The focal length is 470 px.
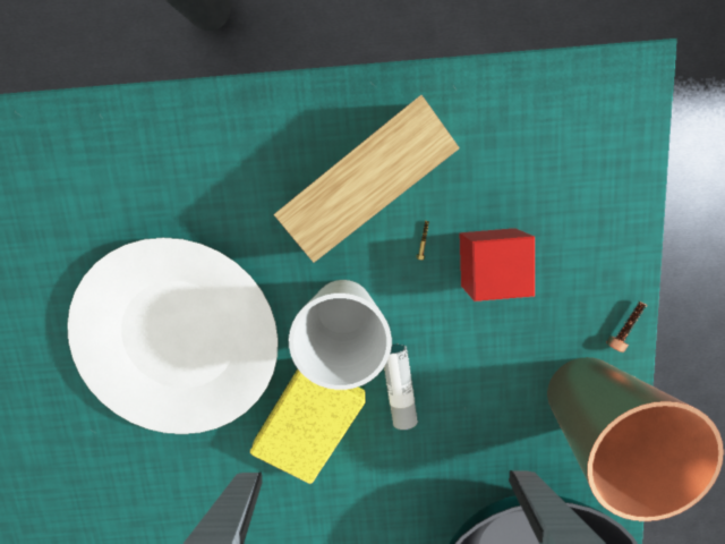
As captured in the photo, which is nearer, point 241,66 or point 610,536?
point 610,536

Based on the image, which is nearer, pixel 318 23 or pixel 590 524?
pixel 590 524

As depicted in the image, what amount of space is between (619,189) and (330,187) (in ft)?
0.769

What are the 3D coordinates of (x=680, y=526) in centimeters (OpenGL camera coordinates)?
(81.3, -65.1, -120.0)

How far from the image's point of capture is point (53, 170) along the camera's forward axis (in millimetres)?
366

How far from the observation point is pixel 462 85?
356mm

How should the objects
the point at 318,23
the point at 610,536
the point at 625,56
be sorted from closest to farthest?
the point at 625,56, the point at 610,536, the point at 318,23

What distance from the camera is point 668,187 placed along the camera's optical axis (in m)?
1.002

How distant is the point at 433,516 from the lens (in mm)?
444

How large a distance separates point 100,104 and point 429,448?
1.294 feet

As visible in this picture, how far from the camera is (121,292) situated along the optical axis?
381 millimetres

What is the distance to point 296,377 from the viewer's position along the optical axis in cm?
38.3

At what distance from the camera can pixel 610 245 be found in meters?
0.387

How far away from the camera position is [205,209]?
1.229 feet

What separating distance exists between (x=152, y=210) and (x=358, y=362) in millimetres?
203

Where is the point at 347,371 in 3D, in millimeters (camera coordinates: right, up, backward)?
(-11, -72, -343)

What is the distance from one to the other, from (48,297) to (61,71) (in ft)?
2.504
